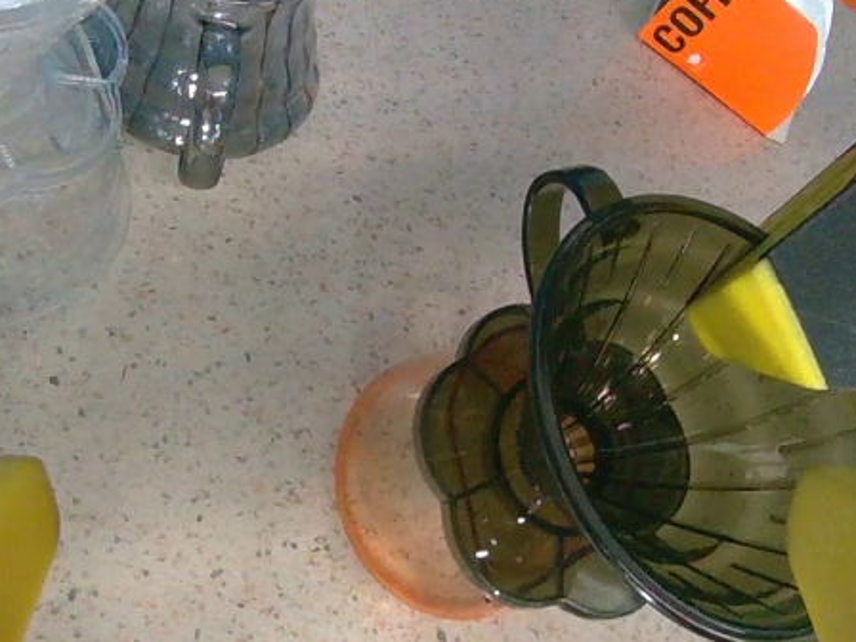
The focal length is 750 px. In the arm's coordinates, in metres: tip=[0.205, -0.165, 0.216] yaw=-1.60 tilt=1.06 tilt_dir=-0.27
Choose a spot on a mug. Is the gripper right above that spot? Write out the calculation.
Mug: pixel (220, 83)
Spot straight below the gripper: (187, 608)
Gap right in the picture ≈ -0.026 m, ignoring height (the point only appears right of the landing spot because of the viewpoint)
Gap up in the picture ≈ 0.168 m
Picture right, in the arm's axes = (cos(yaw), sin(yaw)) = (cos(-1.60), sin(-1.60)) = (-0.029, -1.000)
Picture up, in the arm's axes = (-sin(yaw), cos(yaw)) = (1.000, -0.029)
Move = gap right · picture right + gap up · picture up = -0.026 · (-0.029, -1.000) + 0.168 · (1.000, -0.029) = (0.169, 0.021) m
Goal = tip + move = (0.205, -0.165) + (0.169, 0.021) = (0.374, -0.144) m
Distance to move = √(0.169² + 0.021²) = 0.170 m
Lined up (within 0.02 m)? 0.170 ≥ 0.02, so no
